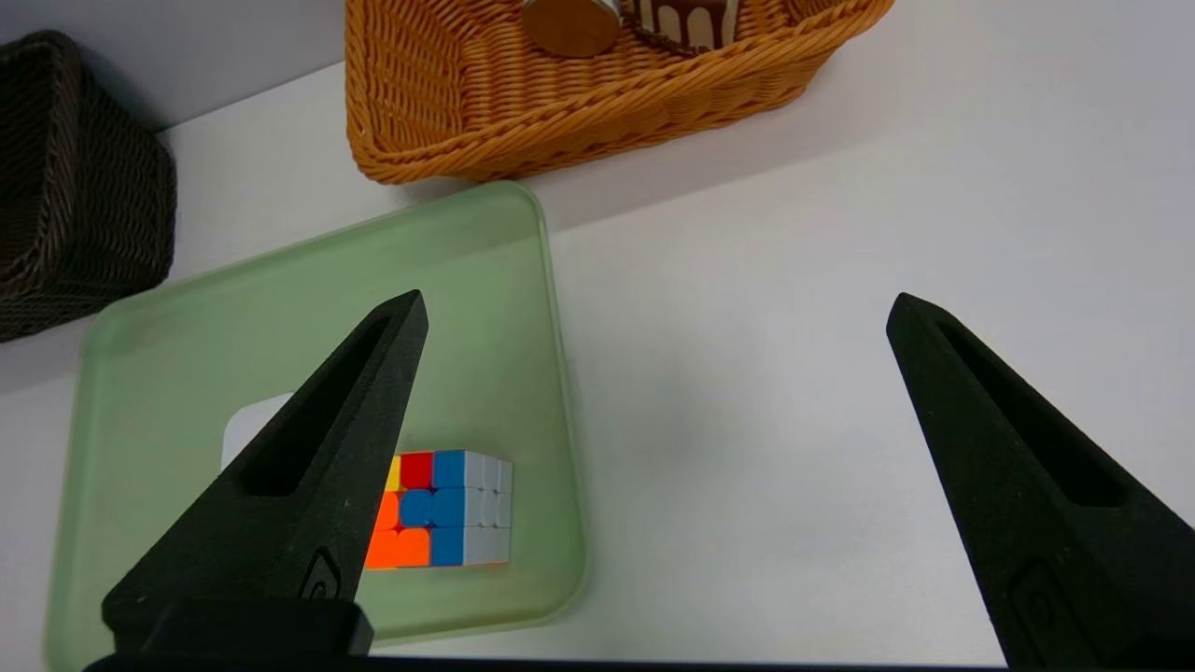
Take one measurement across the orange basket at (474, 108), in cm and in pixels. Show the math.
Real size ≈ 26.5 cm
Edge pixels: (346, 91), (802, 91)
Size in pixels = 802 - 346 = 456 px
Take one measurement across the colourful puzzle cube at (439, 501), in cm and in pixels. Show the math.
Real size ≈ 5.5 cm
Edge pixels: (439, 451), (439, 566)
Size in pixels = 566 - 451 = 115 px
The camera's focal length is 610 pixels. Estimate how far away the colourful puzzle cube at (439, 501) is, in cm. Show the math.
Depth = focal length · real size / size in pixels = 610 · 5.5 / 115 = 29.2 cm
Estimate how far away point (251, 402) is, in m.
0.415
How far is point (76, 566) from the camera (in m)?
0.419
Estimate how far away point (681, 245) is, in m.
0.362
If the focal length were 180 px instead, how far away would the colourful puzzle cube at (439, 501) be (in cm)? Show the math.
Depth = focal length · real size / size in pixels = 180 · 5.5 / 115 = 8.6 cm
